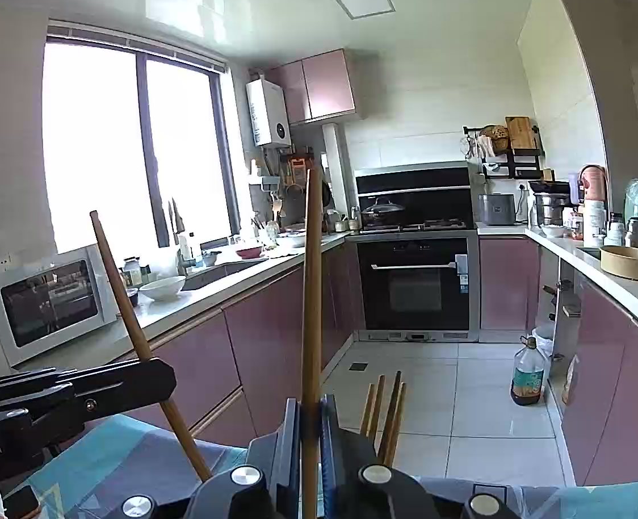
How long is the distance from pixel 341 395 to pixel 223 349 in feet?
3.07

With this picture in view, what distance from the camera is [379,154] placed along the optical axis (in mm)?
2720

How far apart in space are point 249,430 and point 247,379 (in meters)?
0.21

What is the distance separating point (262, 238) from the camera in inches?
91.26

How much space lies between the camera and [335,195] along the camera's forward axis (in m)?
2.87

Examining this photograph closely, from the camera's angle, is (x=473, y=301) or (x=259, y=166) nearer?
(x=473, y=301)

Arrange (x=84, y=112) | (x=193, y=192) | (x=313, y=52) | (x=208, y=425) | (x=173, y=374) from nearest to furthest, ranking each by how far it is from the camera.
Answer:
(x=173, y=374)
(x=208, y=425)
(x=84, y=112)
(x=193, y=192)
(x=313, y=52)

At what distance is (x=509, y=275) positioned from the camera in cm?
200.4

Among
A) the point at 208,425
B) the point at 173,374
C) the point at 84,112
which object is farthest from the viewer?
the point at 84,112

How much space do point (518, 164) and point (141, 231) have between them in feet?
8.44

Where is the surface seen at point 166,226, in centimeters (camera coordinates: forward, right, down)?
(181.3, -84.4, -21.0)

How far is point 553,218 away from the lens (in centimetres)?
157.9

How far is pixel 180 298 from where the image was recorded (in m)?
1.13

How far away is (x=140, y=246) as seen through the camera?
1.65 metres

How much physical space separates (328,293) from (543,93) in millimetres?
2077

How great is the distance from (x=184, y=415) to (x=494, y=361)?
5.867 ft

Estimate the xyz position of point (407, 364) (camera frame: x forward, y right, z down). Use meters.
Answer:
(2.062, 0.562, 0.645)

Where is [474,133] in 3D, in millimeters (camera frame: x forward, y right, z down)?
(2362, 1168, -1007)

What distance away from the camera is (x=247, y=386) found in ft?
4.11

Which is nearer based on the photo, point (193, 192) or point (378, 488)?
point (378, 488)

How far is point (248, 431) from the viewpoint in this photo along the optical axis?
1.22 metres

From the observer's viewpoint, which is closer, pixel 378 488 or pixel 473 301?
pixel 378 488

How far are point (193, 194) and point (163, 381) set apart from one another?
2.16 m
